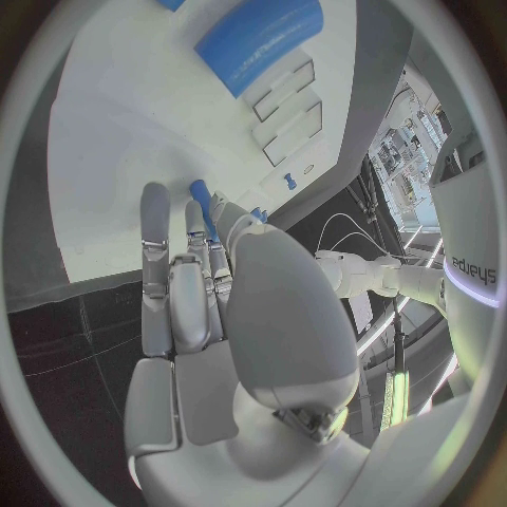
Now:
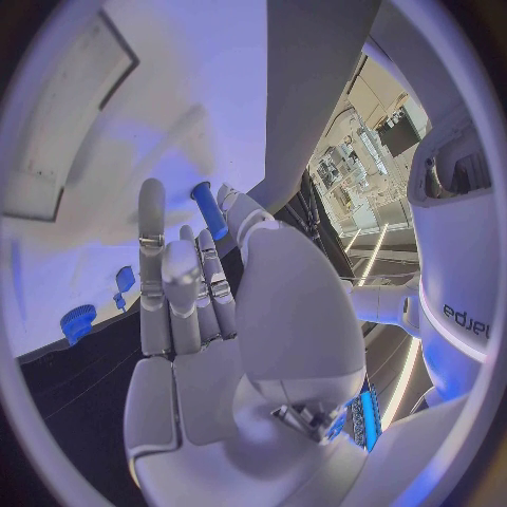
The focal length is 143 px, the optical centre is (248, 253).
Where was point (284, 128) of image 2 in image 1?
[350, 134]
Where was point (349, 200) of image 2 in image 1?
[411, 190]
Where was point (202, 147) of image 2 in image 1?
[314, 147]
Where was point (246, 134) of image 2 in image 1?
[332, 141]
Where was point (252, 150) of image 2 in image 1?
[333, 148]
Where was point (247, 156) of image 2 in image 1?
[330, 151]
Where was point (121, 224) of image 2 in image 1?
[272, 178]
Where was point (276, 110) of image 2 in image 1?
[347, 127]
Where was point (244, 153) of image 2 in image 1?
[329, 149]
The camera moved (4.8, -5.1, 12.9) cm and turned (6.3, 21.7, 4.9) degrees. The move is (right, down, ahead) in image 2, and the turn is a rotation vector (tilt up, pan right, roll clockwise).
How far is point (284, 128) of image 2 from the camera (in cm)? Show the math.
In image 1: (350, 134)
Lens distortion: too large to triangulate
Estimated depth ≈ 13.9 cm
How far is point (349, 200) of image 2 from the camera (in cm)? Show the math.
In image 1: (411, 190)
Lens distortion: too large to triangulate
Estimated depth ≈ 303.2 cm
